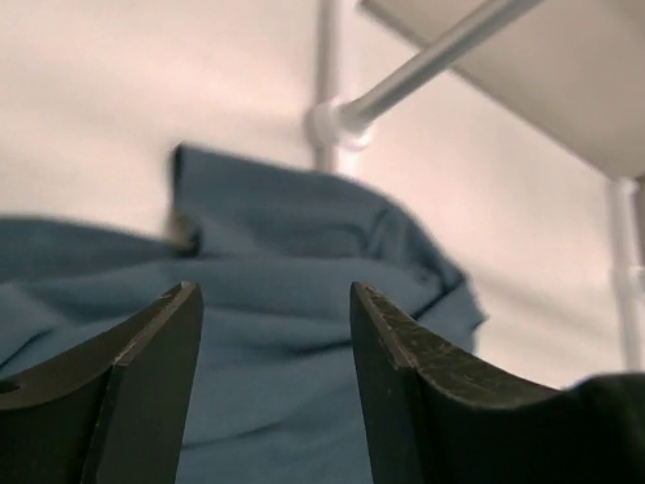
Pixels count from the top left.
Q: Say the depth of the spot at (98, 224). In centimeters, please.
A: 33.1 centimeters
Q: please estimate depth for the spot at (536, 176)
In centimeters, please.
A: 70.5 centimeters
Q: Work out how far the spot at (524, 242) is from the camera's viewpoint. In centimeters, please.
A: 63.4 centimeters
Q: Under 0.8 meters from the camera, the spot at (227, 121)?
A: yes
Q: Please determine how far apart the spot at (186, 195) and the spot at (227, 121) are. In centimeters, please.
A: 8.8 centimeters
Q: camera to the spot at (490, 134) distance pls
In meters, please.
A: 0.668 meters
